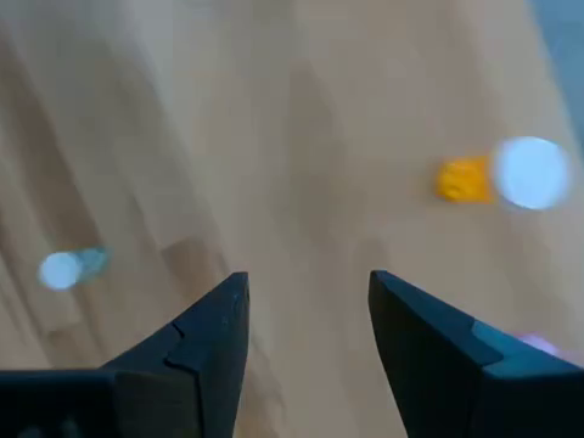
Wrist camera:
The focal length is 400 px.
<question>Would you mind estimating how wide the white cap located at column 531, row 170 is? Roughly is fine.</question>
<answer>1 inch</answer>
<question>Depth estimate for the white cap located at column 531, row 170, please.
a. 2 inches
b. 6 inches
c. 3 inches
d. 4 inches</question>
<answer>b.</answer>
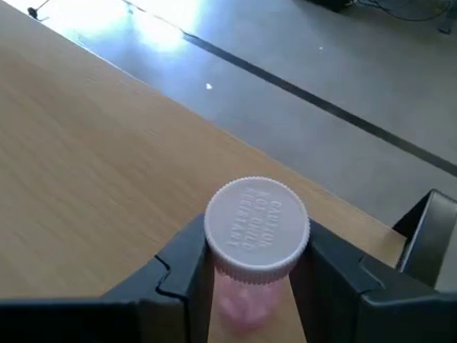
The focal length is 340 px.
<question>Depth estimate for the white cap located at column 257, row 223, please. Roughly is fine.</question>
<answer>3 inches</answer>
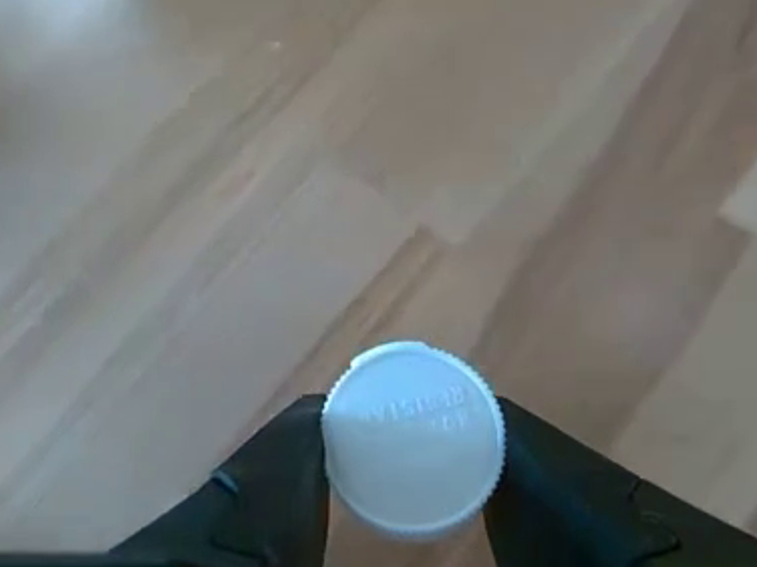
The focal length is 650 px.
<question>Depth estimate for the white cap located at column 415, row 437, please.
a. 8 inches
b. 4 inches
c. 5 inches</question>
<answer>b.</answer>
